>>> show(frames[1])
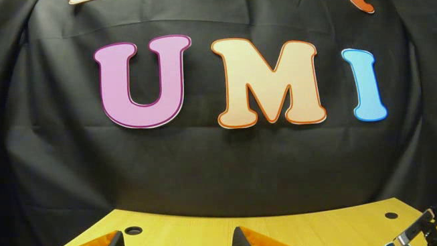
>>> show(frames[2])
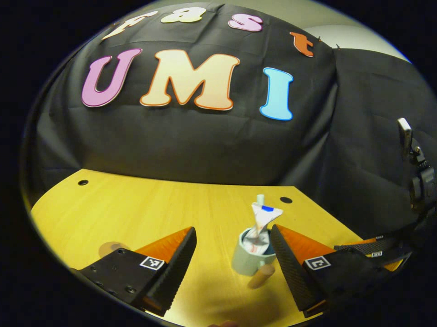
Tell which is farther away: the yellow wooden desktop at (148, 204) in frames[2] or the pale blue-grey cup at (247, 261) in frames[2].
the yellow wooden desktop
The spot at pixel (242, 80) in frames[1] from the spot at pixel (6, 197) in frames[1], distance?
about 94.2 cm
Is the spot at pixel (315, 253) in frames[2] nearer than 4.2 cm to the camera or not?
no
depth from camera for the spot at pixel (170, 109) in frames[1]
about 59.7 cm
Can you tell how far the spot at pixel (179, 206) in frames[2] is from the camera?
about 43.8 cm
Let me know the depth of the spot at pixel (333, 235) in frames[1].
about 44.5 cm
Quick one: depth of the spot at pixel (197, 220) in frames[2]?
about 38.3 cm
